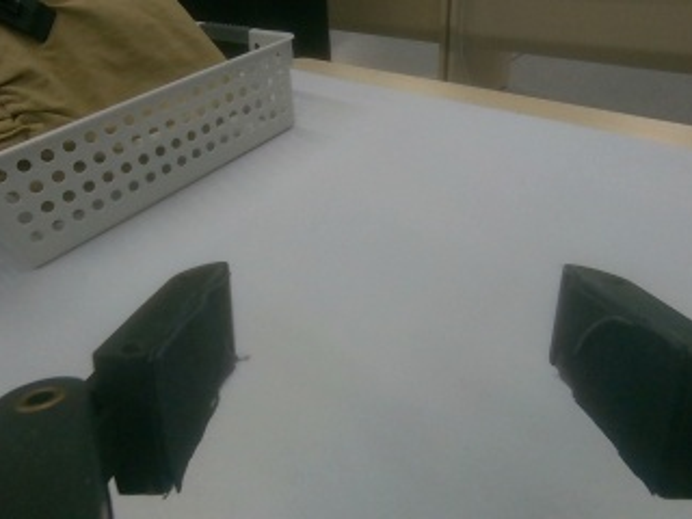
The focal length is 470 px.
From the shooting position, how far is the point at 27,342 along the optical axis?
270mm

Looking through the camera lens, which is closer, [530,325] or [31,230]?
[530,325]

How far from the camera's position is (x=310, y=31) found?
4.121ft

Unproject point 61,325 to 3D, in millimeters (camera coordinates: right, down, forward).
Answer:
(-169, 39, 278)

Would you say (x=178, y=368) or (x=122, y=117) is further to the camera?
(x=122, y=117)

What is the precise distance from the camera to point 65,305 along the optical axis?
292mm

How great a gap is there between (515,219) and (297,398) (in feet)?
0.641

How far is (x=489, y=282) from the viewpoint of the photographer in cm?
27.9

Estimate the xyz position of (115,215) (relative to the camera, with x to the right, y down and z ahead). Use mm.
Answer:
(-173, -33, 353)

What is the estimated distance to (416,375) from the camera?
23.2 centimetres

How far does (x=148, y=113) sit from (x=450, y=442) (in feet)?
0.994

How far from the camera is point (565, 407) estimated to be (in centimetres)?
21.2

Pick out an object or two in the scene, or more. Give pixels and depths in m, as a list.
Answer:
- cloth (76, 55): 0.346 m
- basket (141, 152): 0.352 m

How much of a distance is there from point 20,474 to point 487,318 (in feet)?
0.771

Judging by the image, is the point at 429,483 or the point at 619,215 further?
the point at 619,215

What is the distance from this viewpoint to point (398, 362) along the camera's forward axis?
23.9 cm

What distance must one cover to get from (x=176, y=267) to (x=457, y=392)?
0.649 feet

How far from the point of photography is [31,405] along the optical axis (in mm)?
63
